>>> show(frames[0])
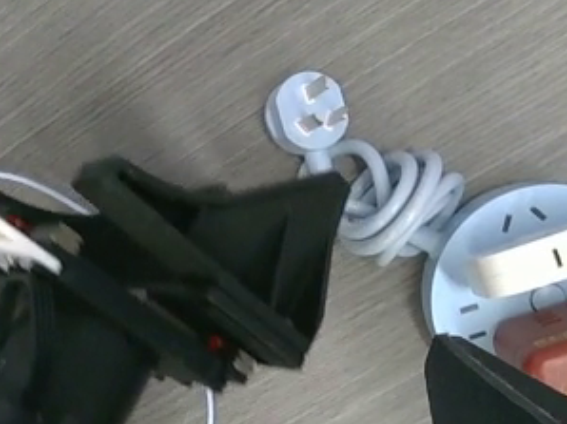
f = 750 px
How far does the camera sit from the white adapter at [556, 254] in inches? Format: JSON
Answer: {"result_in": 11}
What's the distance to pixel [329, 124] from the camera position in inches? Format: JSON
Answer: {"result_in": 14}
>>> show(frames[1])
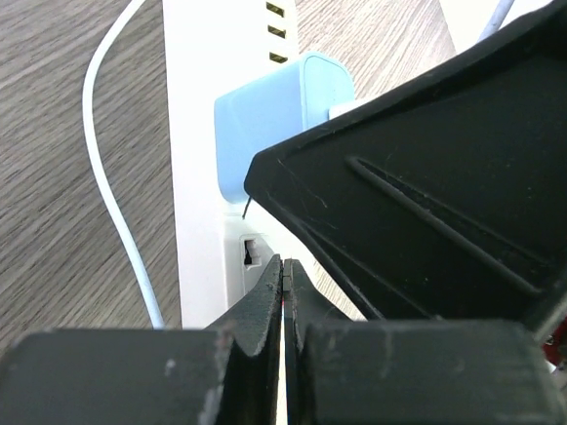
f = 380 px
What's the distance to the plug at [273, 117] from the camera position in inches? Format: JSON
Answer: {"result_in": 5}
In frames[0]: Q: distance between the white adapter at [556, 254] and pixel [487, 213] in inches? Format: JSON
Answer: {"result_in": 2}
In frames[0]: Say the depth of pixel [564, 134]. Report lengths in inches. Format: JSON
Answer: {"result_in": 14}
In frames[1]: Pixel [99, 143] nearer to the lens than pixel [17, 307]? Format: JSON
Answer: {"result": false}
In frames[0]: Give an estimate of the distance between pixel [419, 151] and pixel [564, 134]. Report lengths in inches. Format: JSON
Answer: {"result_in": 3}
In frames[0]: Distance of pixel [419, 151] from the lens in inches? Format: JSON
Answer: {"result_in": 14}
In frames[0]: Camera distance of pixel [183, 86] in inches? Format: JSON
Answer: {"result_in": 15}
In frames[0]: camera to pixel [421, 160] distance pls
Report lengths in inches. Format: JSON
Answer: {"result_in": 13}
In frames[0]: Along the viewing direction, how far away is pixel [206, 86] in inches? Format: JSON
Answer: {"result_in": 15}
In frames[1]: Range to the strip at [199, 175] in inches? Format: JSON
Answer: {"result_in": 6}
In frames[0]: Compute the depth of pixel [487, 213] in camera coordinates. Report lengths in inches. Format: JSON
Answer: {"result_in": 13}
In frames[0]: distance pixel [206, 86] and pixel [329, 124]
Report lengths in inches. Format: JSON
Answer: {"result_in": 3}
